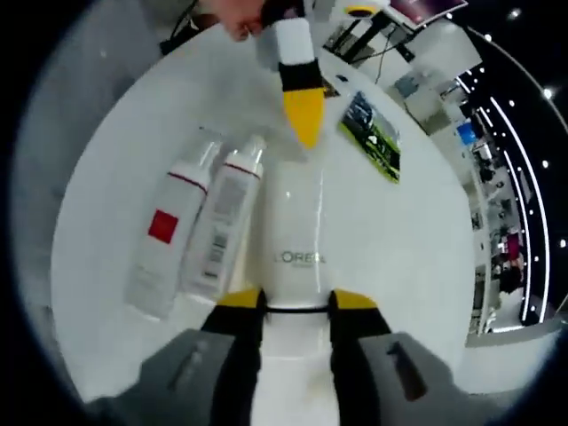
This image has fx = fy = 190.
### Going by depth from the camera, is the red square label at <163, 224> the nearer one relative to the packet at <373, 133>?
Yes.

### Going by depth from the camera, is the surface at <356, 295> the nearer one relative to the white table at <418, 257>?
Yes.

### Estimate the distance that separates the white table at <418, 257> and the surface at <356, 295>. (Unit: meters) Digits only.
0.21

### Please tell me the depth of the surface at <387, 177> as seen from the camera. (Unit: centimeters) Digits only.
23

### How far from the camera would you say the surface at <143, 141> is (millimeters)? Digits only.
106

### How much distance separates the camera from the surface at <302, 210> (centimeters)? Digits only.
13

